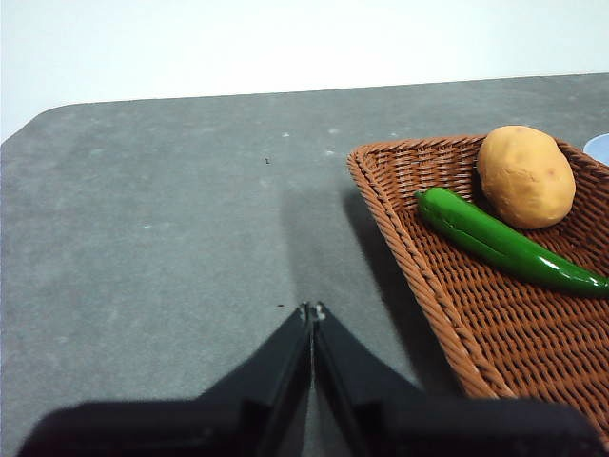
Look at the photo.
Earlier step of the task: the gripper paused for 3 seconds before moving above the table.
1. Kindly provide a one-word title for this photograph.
Tabletop
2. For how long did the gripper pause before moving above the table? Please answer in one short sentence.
The gripper paused for 3 seconds.
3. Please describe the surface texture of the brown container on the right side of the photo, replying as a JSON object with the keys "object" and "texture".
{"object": "brown container", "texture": "woven"}
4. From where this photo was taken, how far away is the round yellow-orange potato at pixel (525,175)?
The depth is 33.1 cm.
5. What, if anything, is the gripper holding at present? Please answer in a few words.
Nothing; it appears empty.
